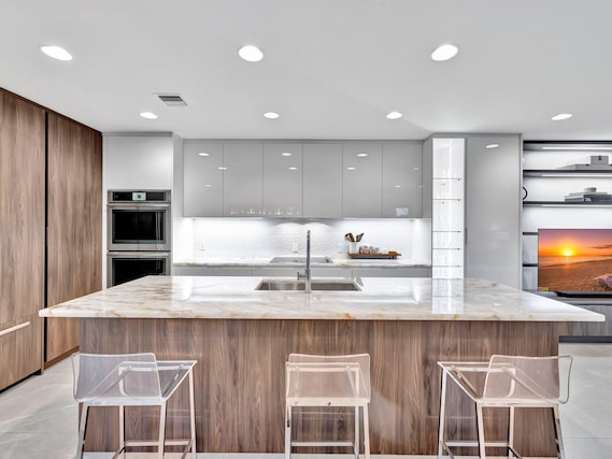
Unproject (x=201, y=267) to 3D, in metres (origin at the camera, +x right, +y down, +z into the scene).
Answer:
(-1.17, 0.42, 4.13)

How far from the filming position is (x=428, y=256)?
165 inches

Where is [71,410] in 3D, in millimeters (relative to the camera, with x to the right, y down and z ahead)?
(-1663, 1282, 2618)

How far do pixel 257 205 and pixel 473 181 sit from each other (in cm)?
246

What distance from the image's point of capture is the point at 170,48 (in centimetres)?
216

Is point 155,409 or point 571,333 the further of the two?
point 571,333

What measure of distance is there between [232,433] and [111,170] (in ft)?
10.6

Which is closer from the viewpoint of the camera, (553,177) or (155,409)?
(155,409)

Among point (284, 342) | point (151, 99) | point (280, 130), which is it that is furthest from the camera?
point (280, 130)

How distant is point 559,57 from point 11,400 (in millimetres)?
4429

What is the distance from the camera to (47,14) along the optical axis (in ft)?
5.97

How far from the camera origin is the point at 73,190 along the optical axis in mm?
3636

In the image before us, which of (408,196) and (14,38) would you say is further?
(408,196)

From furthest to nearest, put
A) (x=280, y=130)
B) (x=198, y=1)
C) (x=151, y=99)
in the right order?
(x=280, y=130)
(x=151, y=99)
(x=198, y=1)

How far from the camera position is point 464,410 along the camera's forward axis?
2.01 meters

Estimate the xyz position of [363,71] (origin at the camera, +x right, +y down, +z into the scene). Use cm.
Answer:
(38, -106, 245)

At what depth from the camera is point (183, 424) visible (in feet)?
6.60

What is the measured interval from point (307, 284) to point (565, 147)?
3916 millimetres

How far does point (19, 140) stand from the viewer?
9.84 ft

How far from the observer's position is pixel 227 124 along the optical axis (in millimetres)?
3764

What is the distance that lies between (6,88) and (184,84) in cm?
138

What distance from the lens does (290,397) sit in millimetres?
1554

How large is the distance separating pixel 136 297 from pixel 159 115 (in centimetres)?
206
